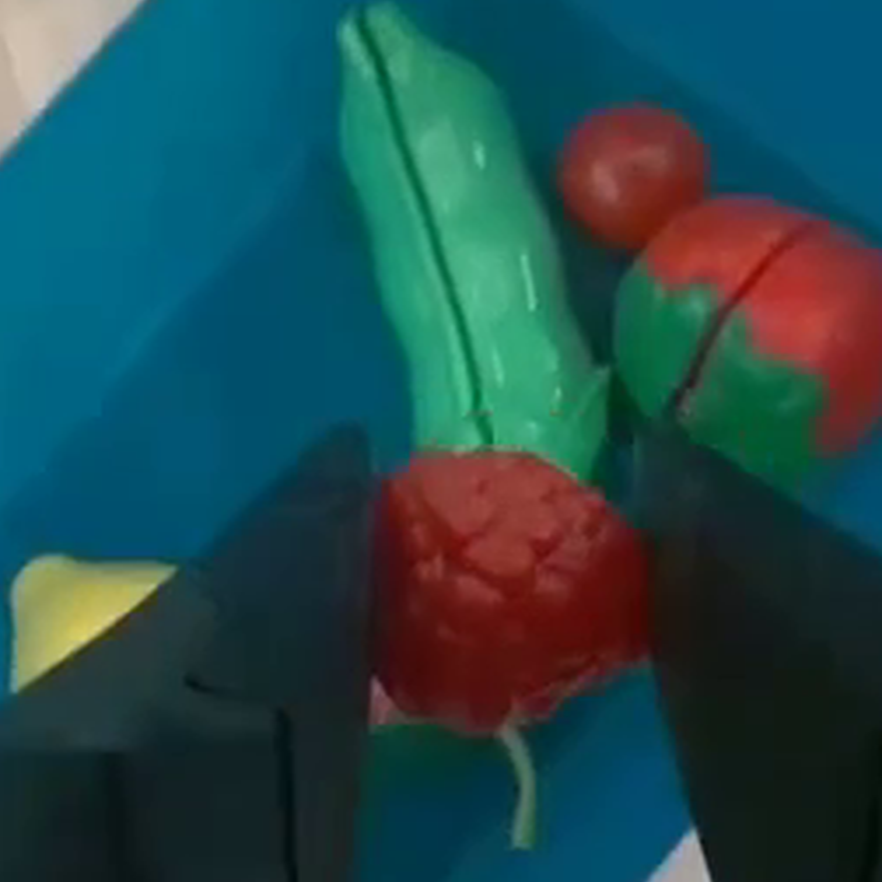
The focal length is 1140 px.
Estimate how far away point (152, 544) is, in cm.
21.3
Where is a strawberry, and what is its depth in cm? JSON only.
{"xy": [768, 344], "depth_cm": 17.5}
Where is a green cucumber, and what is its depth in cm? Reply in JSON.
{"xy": [463, 288], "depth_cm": 18.7}
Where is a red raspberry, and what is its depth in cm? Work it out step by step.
Location: (502, 586)
Edge pixels: (512, 453), (512, 722)
Apparent size = 722 − 453 = 269 px
Actual size ≈ 2.3 cm
Depth = focal length × actual size ÷ apparent size = 1140 × 2.3 ÷ 269 = 9.7 cm
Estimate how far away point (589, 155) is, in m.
0.199
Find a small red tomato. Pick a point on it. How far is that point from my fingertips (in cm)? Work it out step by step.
Where the fingertips would meet: at (487, 507), depth ≈ 10.9 cm
Small red tomato: at (631, 176), depth ≈ 19.7 cm
Ahead = object depth − fingertip depth = 19.7 − 10.9 = 8.8 cm
Right of the fingertips ≈ 3.4 cm
Down from the fingertips ≈ -4.2 cm
Total distance = √(ahead² + right² + down²) = √(8.8² + 3.4² + (-4.2)²) = 10.3 cm
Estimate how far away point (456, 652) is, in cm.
9.5
